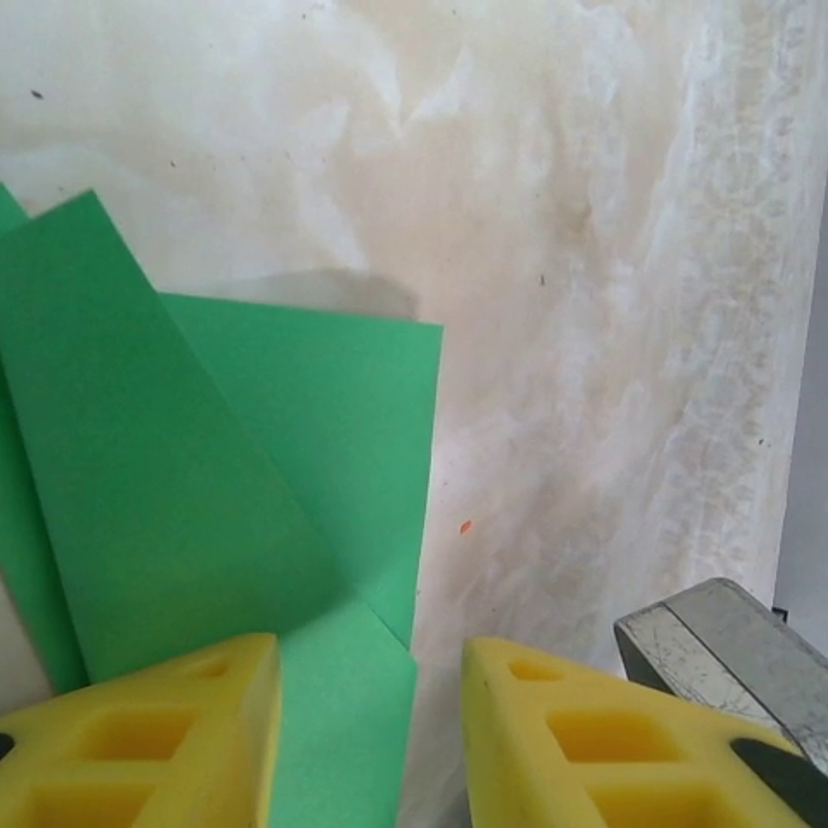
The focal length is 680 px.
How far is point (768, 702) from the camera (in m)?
0.09
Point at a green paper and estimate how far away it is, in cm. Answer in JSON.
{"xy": [180, 533], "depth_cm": 8.2}
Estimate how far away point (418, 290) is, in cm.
11.7
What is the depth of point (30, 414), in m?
0.07
